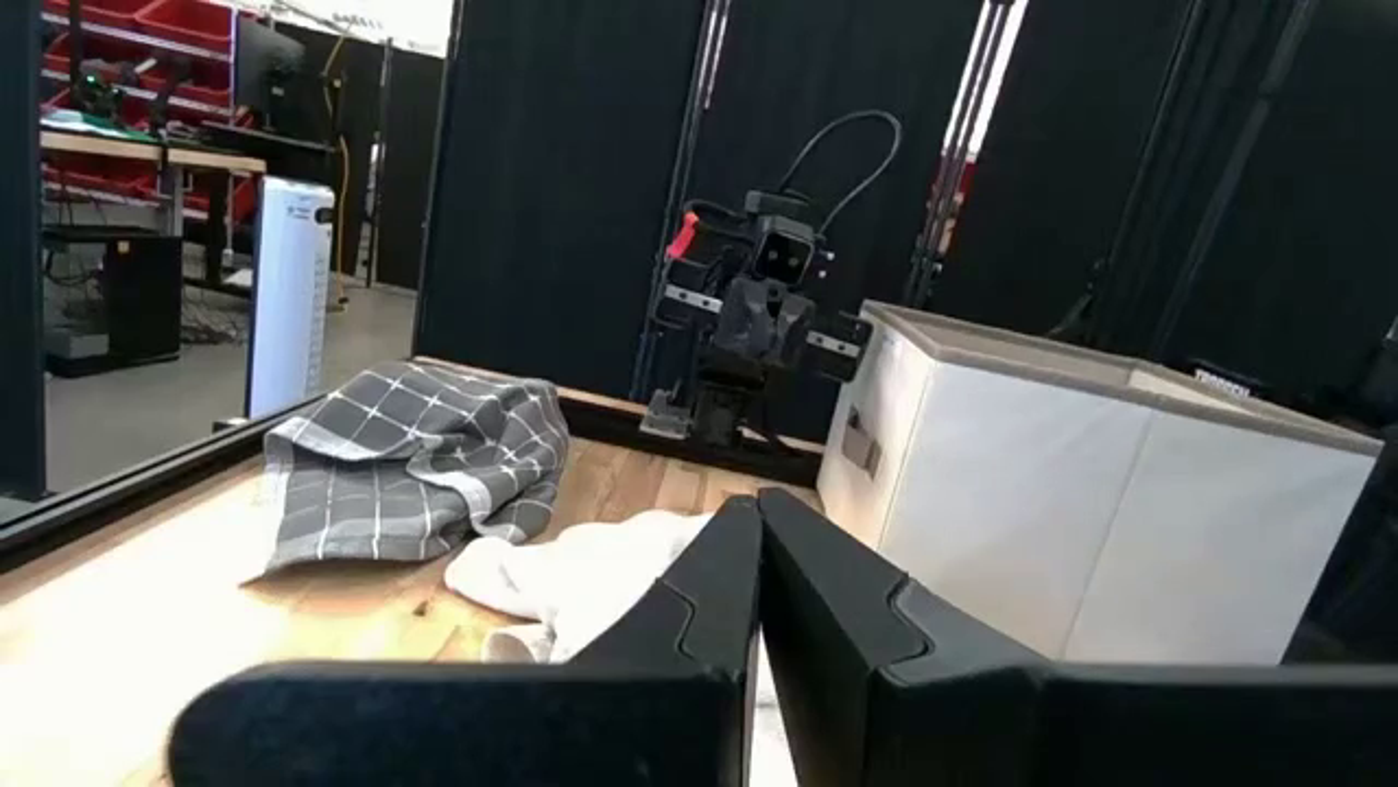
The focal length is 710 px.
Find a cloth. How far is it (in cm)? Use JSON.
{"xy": [420, 460], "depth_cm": 52.1}
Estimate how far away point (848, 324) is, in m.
0.607
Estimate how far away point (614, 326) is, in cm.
157.0
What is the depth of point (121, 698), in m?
0.312
